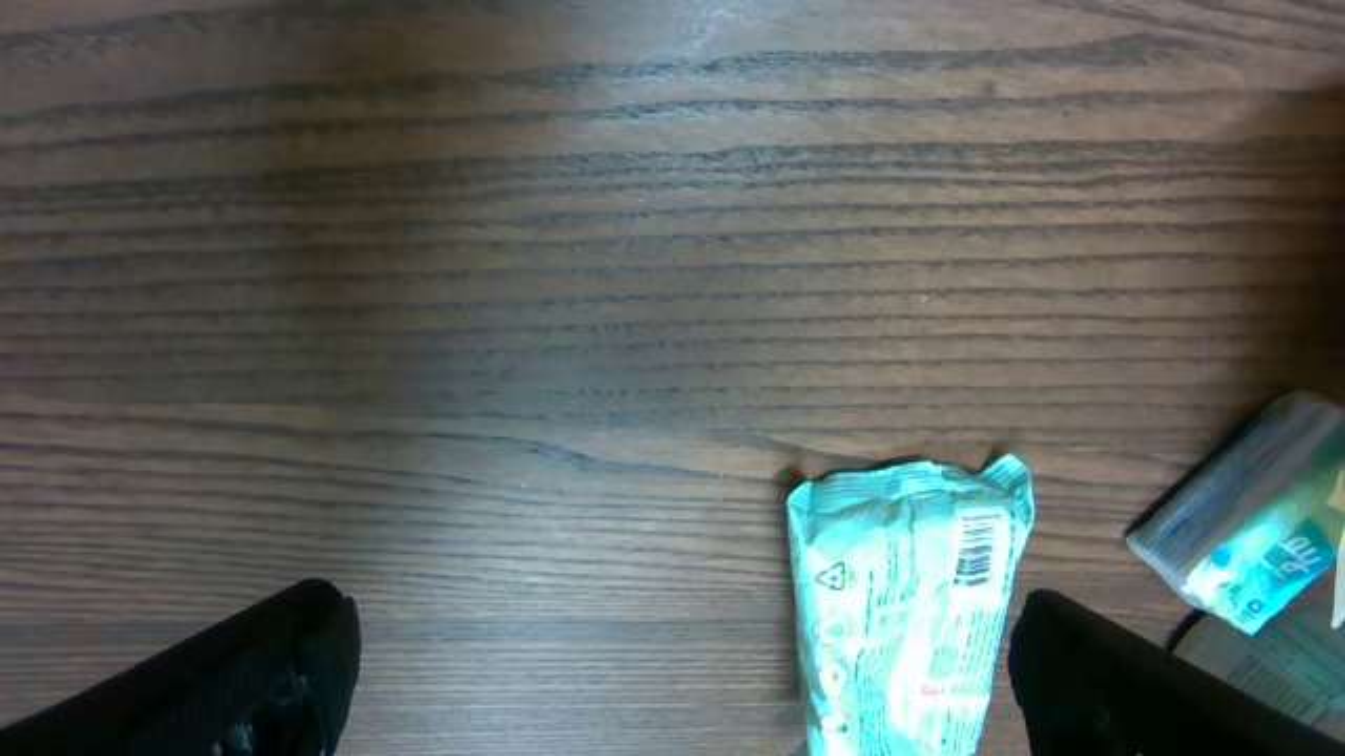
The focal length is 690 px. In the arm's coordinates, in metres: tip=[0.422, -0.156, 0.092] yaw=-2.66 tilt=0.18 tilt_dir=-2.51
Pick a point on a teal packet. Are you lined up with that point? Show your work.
Teal packet: pixel (908, 532)
Spot straight below the gripper: (608, 355)
Gap right in the picture ≈ 0.085 m
Gap up in the picture ≈ -0.053 m
Picture right, in the arm's axes = (cos(yaw), sin(yaw)) = (cos(-2.66), sin(-2.66)) = (-0.886, -0.463)
Picture up, in the arm's axes = (-sin(yaw), cos(yaw)) = (0.463, -0.886)
Move = gap right × picture right + gap up × picture up = 0.085 × (-0.886, -0.463) + (-0.053) × (0.463, -0.886) = (-0.100, 0.008) m
New position = tip + move = (0.422, -0.156) + (-0.100, 0.008) = (0.322, -0.148) m
Distance to move = √((-0.100)² + 0.008²) = 0.100 m
Lined up (within 0.02 m)? 0.100 ≥ 0.02, so no
